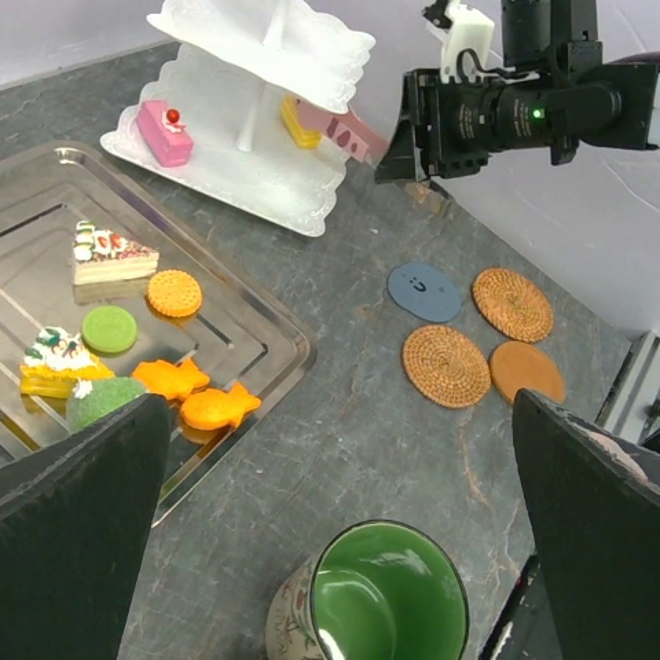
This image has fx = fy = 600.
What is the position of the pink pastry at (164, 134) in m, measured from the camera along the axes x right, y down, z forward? (-0.188, -0.204, 0.610)
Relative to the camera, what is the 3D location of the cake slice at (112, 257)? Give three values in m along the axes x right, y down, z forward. (-0.201, -0.063, 0.510)
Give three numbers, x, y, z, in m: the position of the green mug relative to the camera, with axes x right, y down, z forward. (0.019, 0.202, 0.439)
